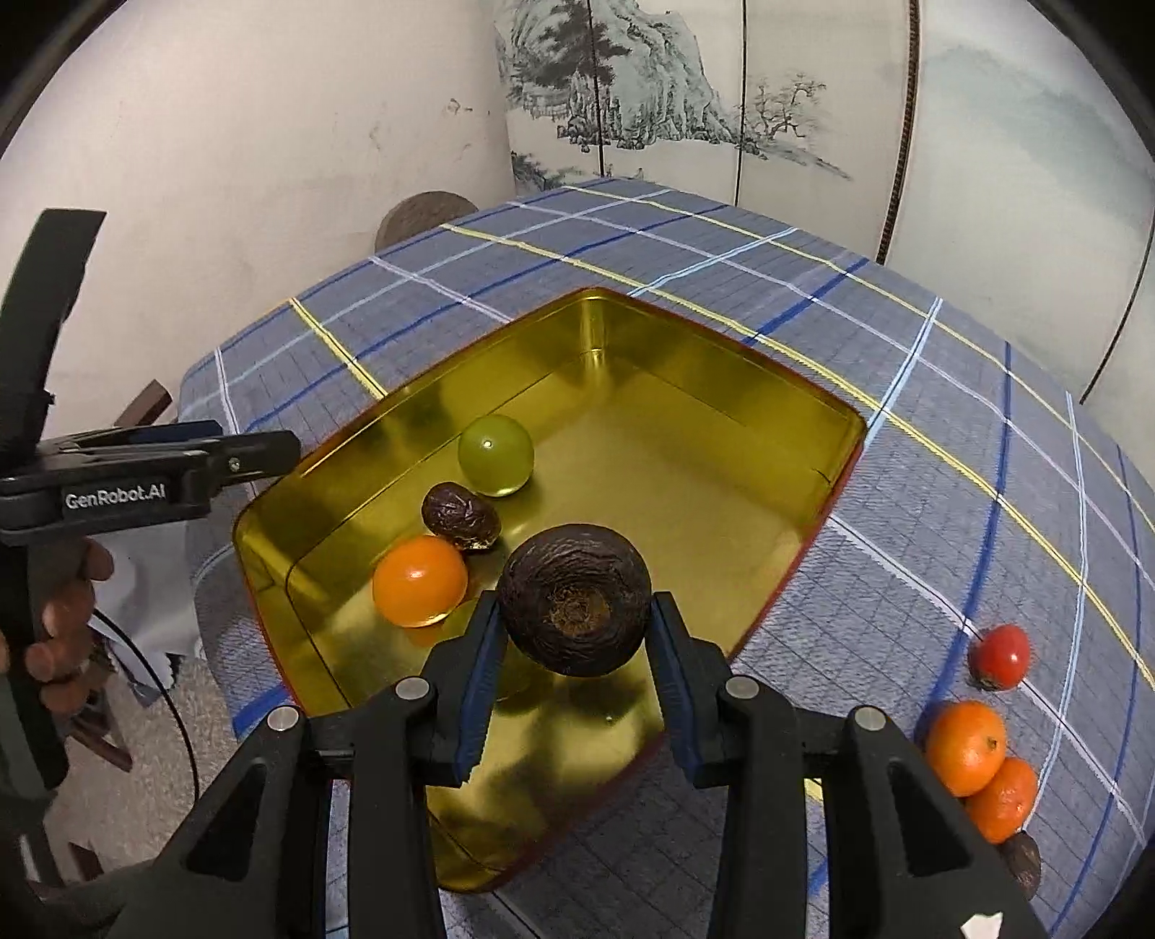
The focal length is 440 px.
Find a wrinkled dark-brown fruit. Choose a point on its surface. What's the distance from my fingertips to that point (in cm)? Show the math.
Where the fingertips would meet: pixel (578, 613), depth ≈ 12.9 cm
Wrinkled dark-brown fruit: pixel (571, 588), depth ≈ 10.7 cm
Ahead = object depth − fingertip depth = 10.7 − 12.9 = -2.2 cm
Right of the fingertips ≈ -0.2 cm
Down from the fingertips ≈ -1.3 cm
Straight-line distance = √(ahead² + right² + down²) = √((-2.2)² + (-0.2)² + (-1.3)²) = 2.6 cm
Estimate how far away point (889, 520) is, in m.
0.187
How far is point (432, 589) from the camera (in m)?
0.152
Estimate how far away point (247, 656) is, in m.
0.161
